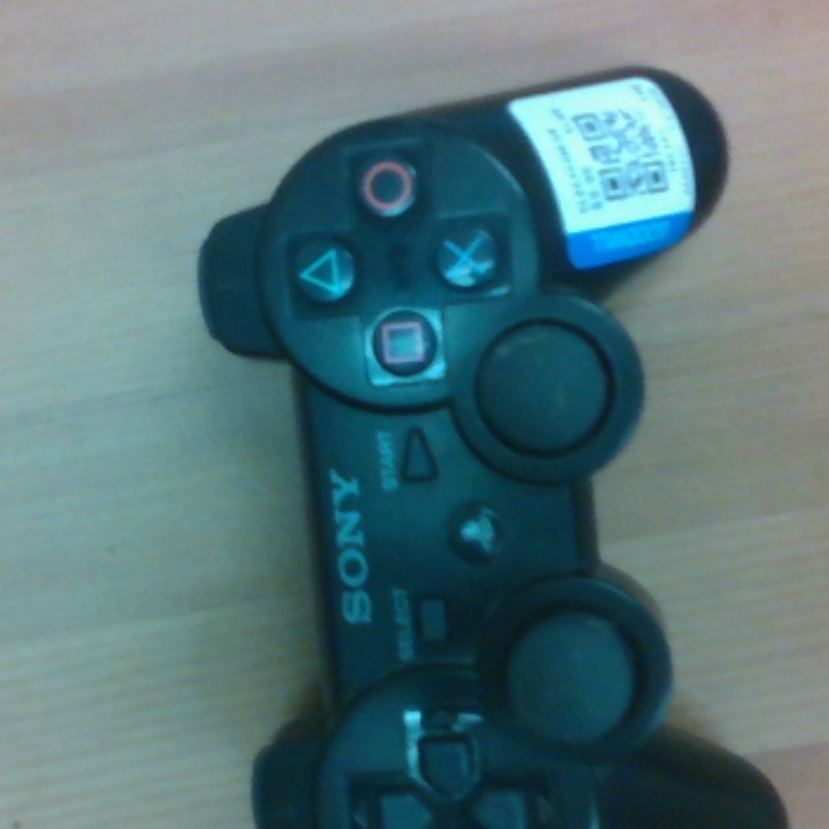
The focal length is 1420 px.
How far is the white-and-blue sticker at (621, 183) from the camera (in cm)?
24.3
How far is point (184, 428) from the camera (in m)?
0.272
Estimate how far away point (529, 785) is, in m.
0.227
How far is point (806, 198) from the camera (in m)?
0.271
